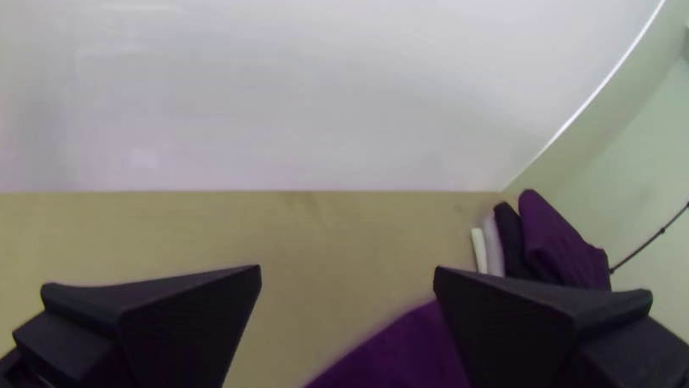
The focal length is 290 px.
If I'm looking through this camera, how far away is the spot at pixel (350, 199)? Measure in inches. 15.5 inches
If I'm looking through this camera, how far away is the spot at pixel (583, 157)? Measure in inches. 47.8 inches
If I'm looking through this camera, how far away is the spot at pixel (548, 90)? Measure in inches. 23.1 inches
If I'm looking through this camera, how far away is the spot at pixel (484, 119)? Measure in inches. 23.5 inches
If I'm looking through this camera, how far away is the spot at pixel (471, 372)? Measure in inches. 2.9 inches
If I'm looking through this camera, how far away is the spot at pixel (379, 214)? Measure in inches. 15.8 inches
